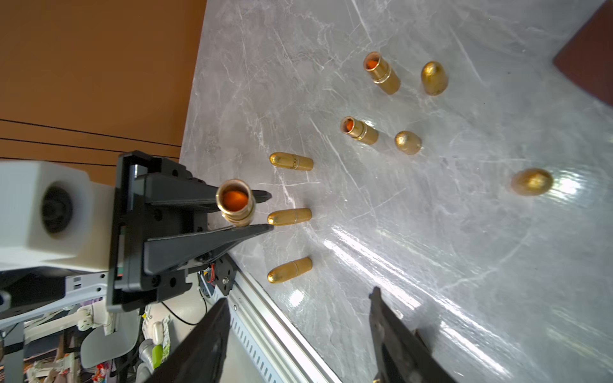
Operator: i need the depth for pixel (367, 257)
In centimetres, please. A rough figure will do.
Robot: 26
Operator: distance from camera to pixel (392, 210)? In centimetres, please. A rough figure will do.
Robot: 24
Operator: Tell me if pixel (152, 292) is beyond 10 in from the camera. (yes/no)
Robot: No.
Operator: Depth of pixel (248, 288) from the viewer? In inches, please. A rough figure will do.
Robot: 16
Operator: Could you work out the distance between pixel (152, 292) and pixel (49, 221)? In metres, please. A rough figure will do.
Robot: 0.08
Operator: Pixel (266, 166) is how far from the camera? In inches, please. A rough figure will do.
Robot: 15
